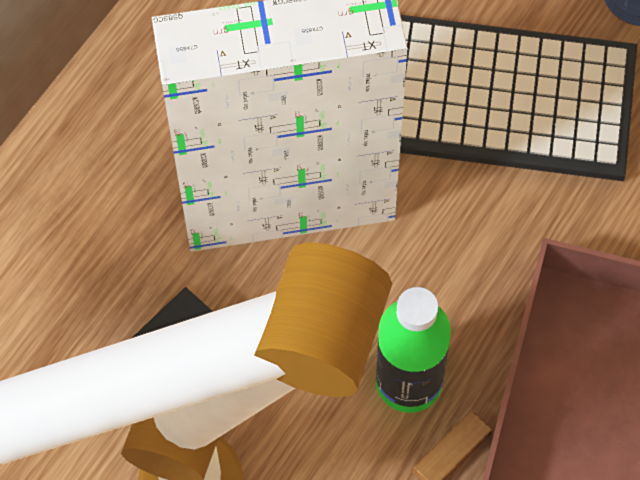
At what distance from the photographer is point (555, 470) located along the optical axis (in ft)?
5.047

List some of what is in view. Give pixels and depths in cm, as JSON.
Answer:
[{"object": "block", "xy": [453, 449], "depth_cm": 153.3}, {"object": "keyboard", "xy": [517, 98], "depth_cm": 165.7}]

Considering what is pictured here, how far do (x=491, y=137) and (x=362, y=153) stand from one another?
182 millimetres

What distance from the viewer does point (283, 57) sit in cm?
135.6

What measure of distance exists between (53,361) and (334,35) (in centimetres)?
40.0

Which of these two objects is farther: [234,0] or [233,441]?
[234,0]

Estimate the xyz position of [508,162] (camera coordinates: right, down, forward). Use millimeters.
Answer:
(161, -66, 1640)

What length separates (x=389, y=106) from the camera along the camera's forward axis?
1436 mm

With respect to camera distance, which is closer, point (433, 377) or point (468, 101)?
point (433, 377)

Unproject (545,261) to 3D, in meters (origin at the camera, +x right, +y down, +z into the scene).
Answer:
(0.187, 0.018, 1.597)

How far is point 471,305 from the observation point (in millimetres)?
1599

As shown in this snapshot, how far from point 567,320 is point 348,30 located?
1.187 feet

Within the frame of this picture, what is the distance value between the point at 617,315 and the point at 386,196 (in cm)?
21.5

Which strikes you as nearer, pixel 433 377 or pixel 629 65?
pixel 433 377

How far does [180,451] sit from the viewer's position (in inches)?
52.98

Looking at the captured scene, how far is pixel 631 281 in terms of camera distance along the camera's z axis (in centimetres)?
158.6

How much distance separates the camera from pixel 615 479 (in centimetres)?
153.5

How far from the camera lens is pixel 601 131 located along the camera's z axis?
164.4 centimetres
